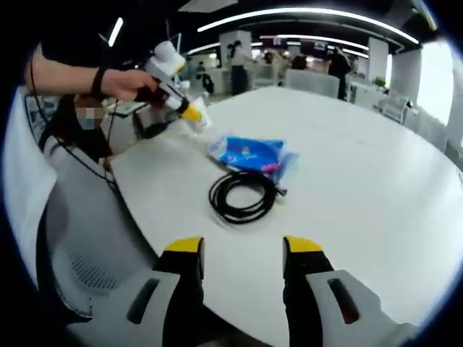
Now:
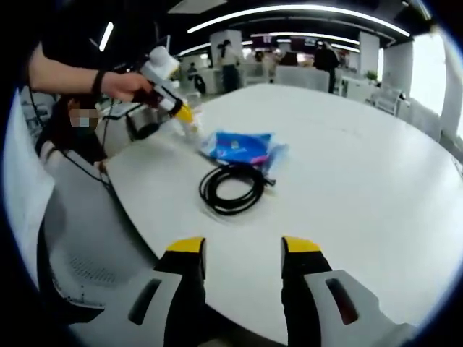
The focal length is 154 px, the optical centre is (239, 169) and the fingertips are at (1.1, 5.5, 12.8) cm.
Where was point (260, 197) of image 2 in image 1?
[271, 207]
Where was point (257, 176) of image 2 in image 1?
[268, 184]
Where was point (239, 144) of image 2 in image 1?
[250, 150]
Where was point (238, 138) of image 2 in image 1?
[249, 144]
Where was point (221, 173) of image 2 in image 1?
[232, 180]
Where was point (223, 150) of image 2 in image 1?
[233, 155]
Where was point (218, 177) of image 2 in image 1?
[228, 184]
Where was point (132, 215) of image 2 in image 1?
[137, 216]
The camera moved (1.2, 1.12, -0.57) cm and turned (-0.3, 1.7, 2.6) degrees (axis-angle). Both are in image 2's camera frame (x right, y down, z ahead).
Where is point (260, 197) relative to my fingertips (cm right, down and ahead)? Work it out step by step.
Same point in image 1: (271, 207)
Lens distortion: small
Without the rotation = (271, 207) rotated by (0.3, -1.7, -2.6) degrees = (268, 205)
Parallax in x = 268 - 260 = 8 px, too small to triangulate
Estimated depth ≈ 23.5 cm
Right of the camera ≈ 3.3 cm
Down from the camera ≈ 4.4 cm
From the fingertips = (right, down, depth) - fingertips = (3.3, 4.4, 23.5) - (1.1, 5.5, 12.8) = (2.2, -1.1, 10.7) cm
Between the fingers? no
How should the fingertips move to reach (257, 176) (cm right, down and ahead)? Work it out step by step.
Same point in image 1: (268, 184)
Lens distortion: small
Without the rotation = (268, 184) rotated by (0.3, -1.7, -2.6) degrees = (264, 182)
Parallax in x = 264 - 257 = 7 px, too small to triangulate
Estimated depth ≈ 26.6 cm
Right of the camera = (x - centre x) · depth / focal length = (257 - 239) · 26.6 / 154 = 3.1 cm
Down from the camera = (y - centre y) · depth / focal length = (176 - 169) · 26.6 / 154 = 1.2 cm
From the fingertips = (right, down, depth) - fingertips = (3.1, 1.2, 26.6) - (1.1, 5.5, 12.8) = (2.0, -4.3, 13.8) cm
Between the fingers? no
